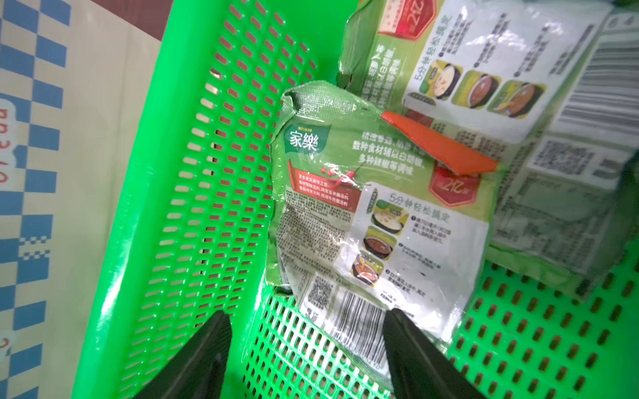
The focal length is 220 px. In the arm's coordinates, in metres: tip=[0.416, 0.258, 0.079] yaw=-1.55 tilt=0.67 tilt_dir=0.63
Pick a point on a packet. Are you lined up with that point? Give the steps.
Packet: at (380, 225)
Spot straight below the gripper: (333, 298)
Gap right in the picture ~ 0.027 m
Gap up in the picture ~ 0.038 m
Picture right, in the arm's axes = (cos(yaw), sin(yaw)) = (cos(-1.55), sin(-1.55)) = (0.021, -1.000)
Picture up, in the arm's axes = (-sin(yaw), cos(yaw)) = (1.000, 0.021)
Move = gap right * picture right + gap up * picture up = 0.027 * (0.021, -1.000) + 0.038 * (1.000, 0.021) = (0.039, -0.026) m
Target = tip + move = (0.416, 0.258) + (0.039, -0.026) = (0.455, 0.232) m
Distance to move = sqrt(0.039**2 + (-0.026)**2) = 0.047 m
Lined up (within 0.02 m)? 0.047 >= 0.02, so no
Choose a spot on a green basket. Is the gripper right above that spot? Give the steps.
Green basket: at (537, 345)
Spot straight below the gripper: (333, 298)
Gap right in the picture ~ 0.098 m
Gap up in the picture ~ -0.018 m
Picture right, in the arm's axes = (cos(yaw), sin(yaw)) = (cos(-1.55), sin(-1.55)) = (0.021, -1.000)
Picture up, in the arm's axes = (-sin(yaw), cos(yaw)) = (1.000, 0.021)
Move = gap right * picture right + gap up * picture up = 0.098 * (0.021, -1.000) + (-0.018) * (1.000, 0.021) = (-0.016, -0.098) m
Target = tip + move = (0.416, 0.258) + (-0.016, -0.098) = (0.400, 0.160) m
Distance to move = sqrt((-0.016)**2 + (-0.098)**2) = 0.099 m
Lined up (within 0.02 m)? 0.099 >= 0.02, so no
